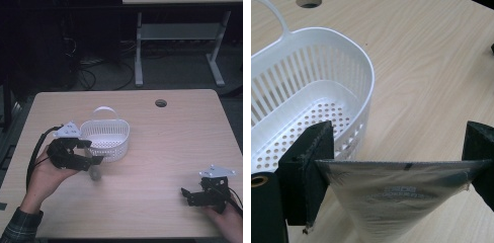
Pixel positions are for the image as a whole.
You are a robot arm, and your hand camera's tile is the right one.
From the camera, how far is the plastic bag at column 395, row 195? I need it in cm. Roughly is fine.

8

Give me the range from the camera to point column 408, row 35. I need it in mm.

391

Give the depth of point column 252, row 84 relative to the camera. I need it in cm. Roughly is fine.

21

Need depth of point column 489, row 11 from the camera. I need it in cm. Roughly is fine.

46

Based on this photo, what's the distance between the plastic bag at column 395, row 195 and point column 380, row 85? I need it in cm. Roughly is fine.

26

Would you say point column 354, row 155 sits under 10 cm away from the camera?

no

